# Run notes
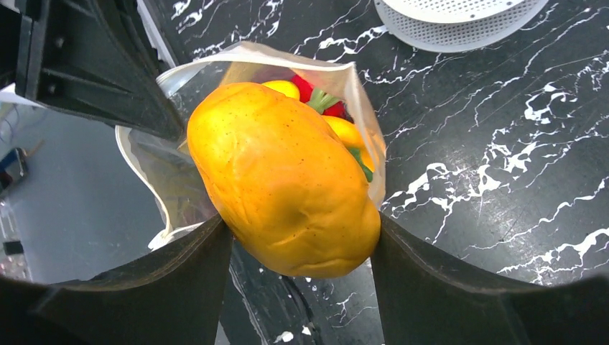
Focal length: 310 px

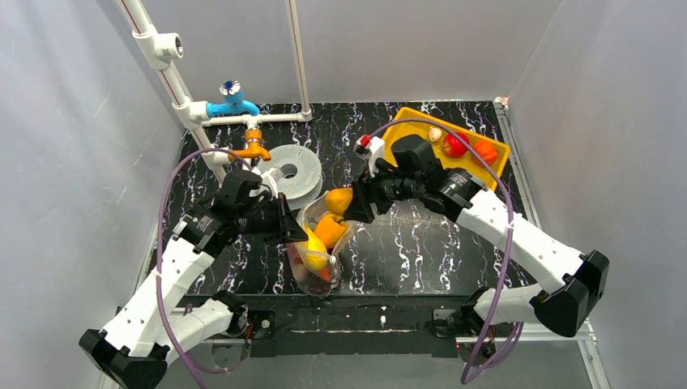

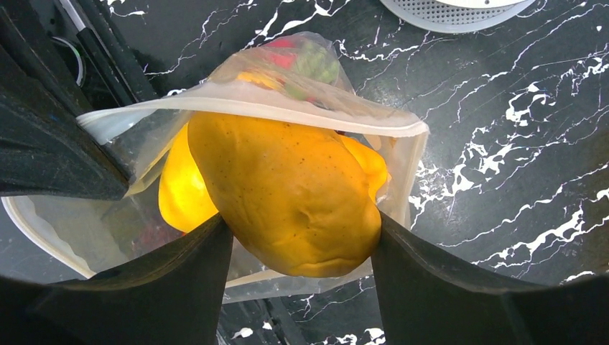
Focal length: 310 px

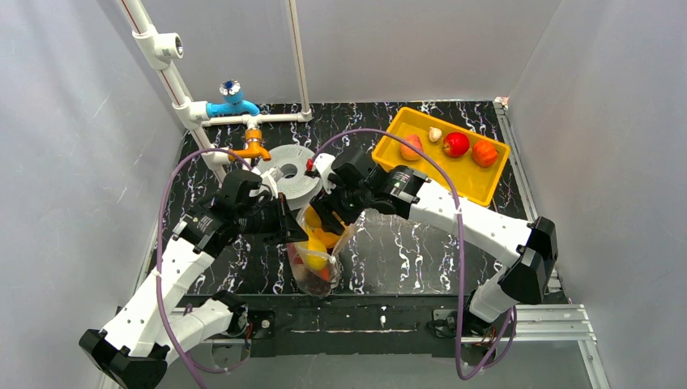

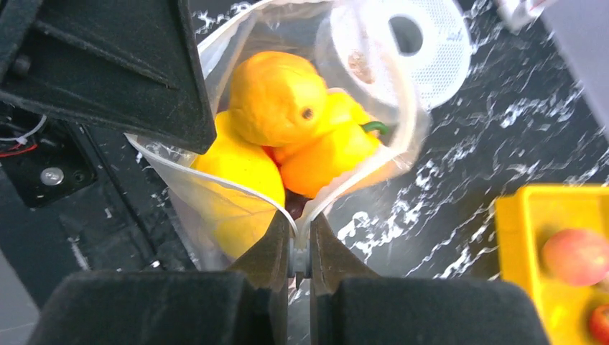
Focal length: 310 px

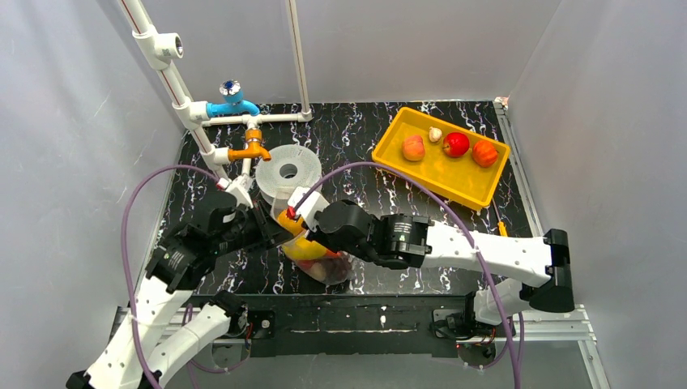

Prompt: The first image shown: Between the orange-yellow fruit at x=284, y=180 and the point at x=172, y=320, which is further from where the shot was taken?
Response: the orange-yellow fruit at x=284, y=180

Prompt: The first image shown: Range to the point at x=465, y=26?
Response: 320 mm

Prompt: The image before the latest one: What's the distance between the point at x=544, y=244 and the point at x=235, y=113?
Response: 532 mm

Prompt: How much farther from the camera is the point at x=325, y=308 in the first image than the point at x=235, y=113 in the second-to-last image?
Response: 203 mm

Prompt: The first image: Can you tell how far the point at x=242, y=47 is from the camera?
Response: 176 mm

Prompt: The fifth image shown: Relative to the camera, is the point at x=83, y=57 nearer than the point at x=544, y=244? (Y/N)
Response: Y

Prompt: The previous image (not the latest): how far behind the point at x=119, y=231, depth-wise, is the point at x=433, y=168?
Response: 111 mm

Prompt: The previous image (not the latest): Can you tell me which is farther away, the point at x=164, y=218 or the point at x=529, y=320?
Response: the point at x=164, y=218

